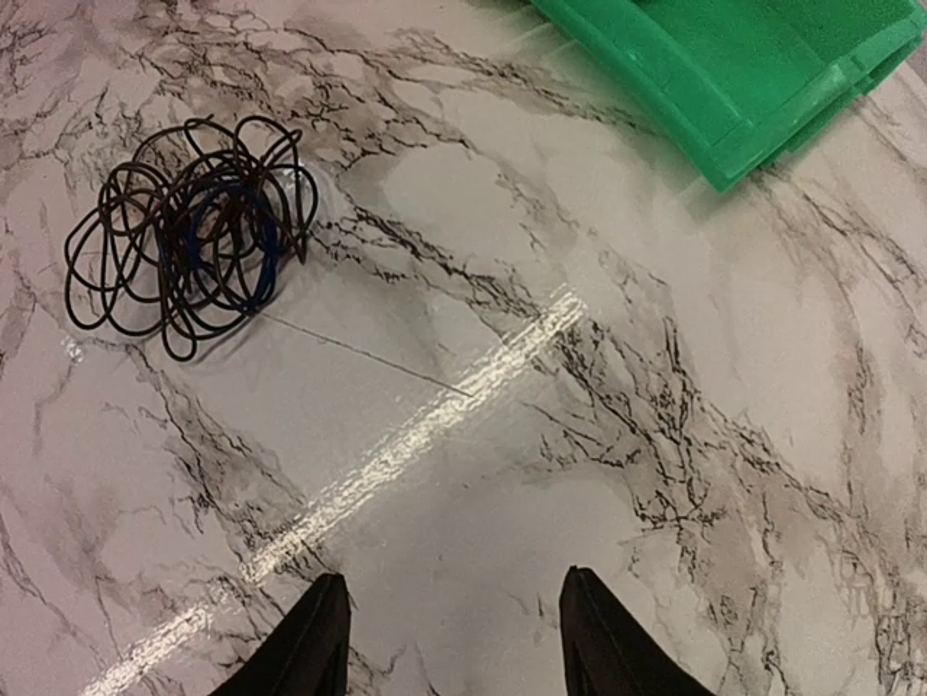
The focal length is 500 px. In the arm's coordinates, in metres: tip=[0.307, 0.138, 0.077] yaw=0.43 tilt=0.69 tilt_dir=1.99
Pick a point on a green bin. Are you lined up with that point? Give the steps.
Green bin: pixel (742, 79)
Where the gripper would land, going straight down: (452, 544)
Offset right in the picture ≈ 0.151 m
Offset up in the picture ≈ 0.207 m
Picture right, in the arm's axes = (cos(yaw), sin(yaw)) = (cos(0.43), sin(0.43)) = (0.909, 0.417)
Picture up, in the arm's axes = (-sin(yaw), cos(yaw)) = (-0.417, 0.909)
Move = offset right × picture right + offset up × picture up = 0.151 × (0.909, 0.417) + 0.207 × (-0.417, 0.909) = (0.051, 0.251) m
Goal = tip + move = (0.307, 0.138) + (0.051, 0.251) = (0.358, 0.389) m
Length of the move = √(0.051² + 0.251²) = 0.256 m
Lined up (within 0.02 m)? 0.256 ≥ 0.02, so no
